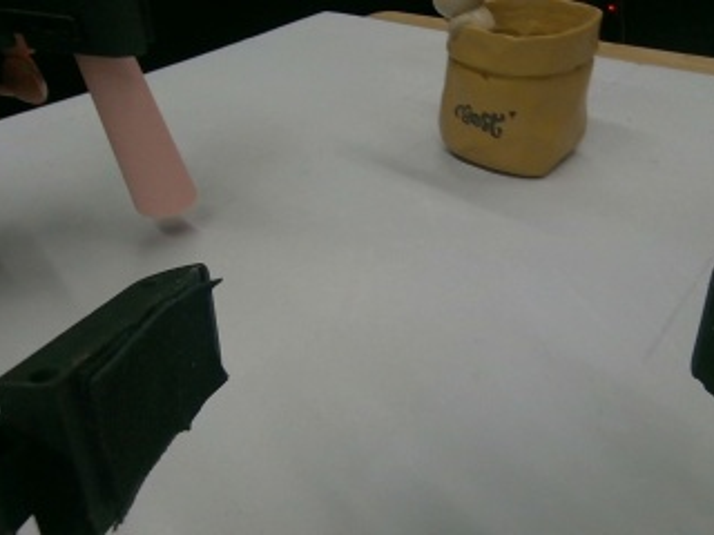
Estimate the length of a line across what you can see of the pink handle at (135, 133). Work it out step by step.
True size: about 2.6 cm
Edge pixels: (109, 144), (163, 122)
Size in pixels = sqrt((163 - 109)^2 + (144 - 122)^2) = 58 px
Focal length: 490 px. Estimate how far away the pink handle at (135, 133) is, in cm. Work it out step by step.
Distance from the camera = focal length * true size / size in pixels = 490 * 2.6 / 58 = 22.0 cm
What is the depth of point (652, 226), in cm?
23.3
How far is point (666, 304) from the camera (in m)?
0.194
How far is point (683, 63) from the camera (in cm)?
40.8
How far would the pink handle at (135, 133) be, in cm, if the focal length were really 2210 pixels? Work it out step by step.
Distance from the camera = focal length * true size / size in pixels = 2210 * 2.6 / 58 = 99.1 cm
